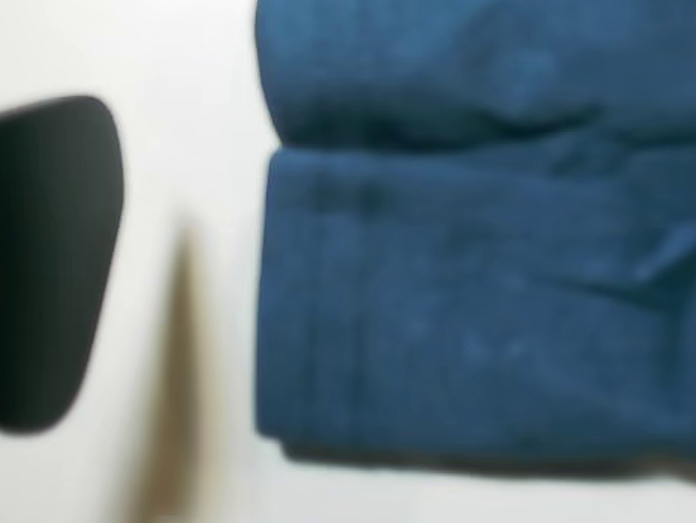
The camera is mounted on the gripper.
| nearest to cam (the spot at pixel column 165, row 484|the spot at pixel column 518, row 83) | spot at pixel column 518, row 83 |
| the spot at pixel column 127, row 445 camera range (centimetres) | 14.3 |
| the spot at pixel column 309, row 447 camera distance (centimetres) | 13.3 |
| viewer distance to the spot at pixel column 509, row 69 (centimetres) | 11.9 |
